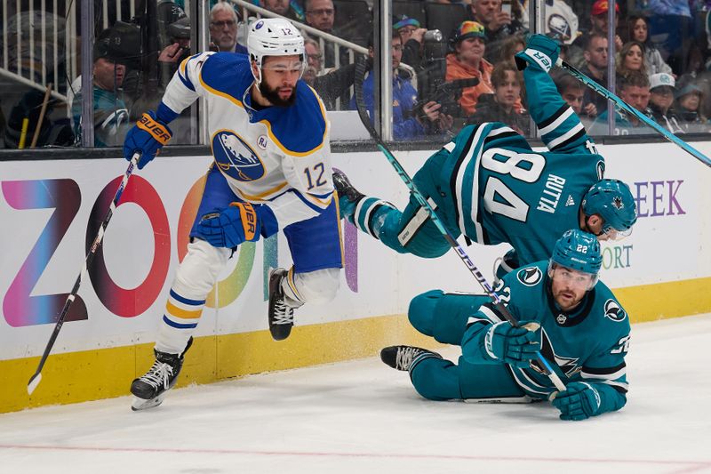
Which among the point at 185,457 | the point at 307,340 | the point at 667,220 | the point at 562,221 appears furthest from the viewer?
the point at 667,220

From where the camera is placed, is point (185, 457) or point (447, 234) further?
point (447, 234)

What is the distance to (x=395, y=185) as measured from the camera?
10.8 meters

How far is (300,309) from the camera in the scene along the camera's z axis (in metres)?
10.1

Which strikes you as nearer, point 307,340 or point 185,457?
point 185,457

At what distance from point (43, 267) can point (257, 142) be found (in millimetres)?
796

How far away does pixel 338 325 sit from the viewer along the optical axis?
10.5m

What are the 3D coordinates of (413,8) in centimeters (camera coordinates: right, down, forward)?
(24, -95, 1112)

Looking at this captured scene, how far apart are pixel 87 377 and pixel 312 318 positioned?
1.63 meters

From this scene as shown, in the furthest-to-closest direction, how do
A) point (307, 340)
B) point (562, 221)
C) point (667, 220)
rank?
1. point (667, 220)
2. point (307, 340)
3. point (562, 221)

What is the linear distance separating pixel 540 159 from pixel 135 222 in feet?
4.55

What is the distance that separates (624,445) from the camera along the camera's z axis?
7.27m

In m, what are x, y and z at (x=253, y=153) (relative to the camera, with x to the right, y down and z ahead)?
(-0.33, -0.27, 8.69)

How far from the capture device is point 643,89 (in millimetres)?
13344

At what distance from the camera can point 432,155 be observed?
33.9 feet

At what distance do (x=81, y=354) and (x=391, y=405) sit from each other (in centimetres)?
103

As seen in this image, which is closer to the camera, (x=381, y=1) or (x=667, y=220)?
(x=381, y=1)

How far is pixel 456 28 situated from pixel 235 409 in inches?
134

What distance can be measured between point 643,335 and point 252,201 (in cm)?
339

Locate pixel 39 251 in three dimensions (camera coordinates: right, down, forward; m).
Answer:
(-1.00, 0.05, 8.47)

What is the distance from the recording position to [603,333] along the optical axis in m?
7.87

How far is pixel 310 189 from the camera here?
8.63 metres

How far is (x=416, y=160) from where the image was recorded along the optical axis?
36.1ft
